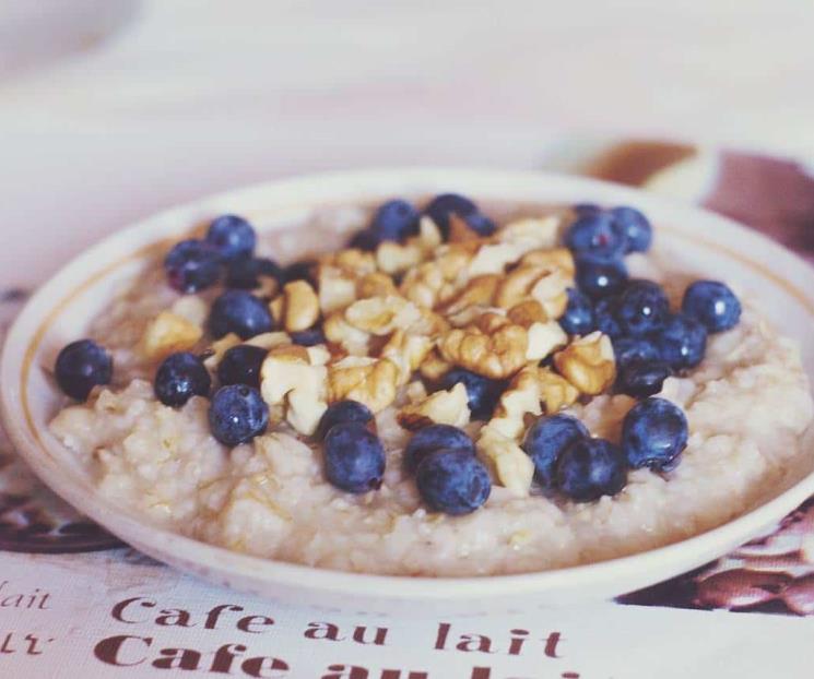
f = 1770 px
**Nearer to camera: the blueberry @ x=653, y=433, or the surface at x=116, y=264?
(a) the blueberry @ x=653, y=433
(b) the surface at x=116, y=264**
(a)

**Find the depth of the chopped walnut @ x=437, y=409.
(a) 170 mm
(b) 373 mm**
(b)

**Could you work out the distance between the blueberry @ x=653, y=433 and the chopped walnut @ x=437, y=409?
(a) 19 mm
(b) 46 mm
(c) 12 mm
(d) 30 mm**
(b)

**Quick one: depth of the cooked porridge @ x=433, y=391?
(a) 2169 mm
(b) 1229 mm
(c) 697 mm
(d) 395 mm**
(d)

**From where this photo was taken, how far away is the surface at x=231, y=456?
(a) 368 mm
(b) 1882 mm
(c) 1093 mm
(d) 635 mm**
(a)

